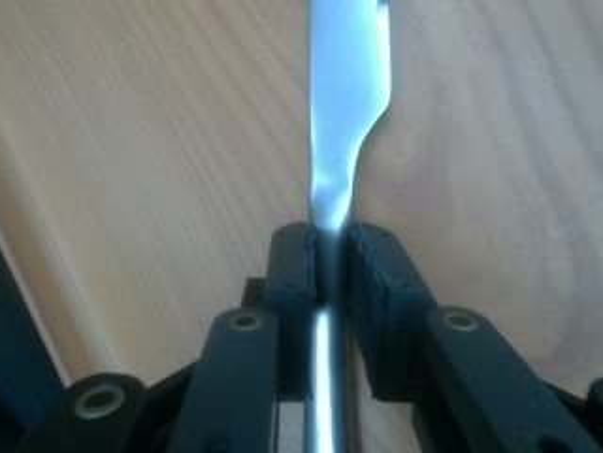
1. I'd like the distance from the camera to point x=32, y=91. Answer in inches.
5.6in
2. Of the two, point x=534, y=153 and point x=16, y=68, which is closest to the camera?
point x=534, y=153
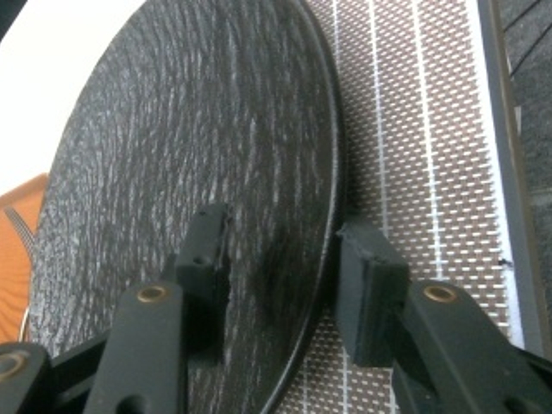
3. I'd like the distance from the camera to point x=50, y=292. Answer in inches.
7.7in
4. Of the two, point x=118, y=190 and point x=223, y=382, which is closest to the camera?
point x=223, y=382
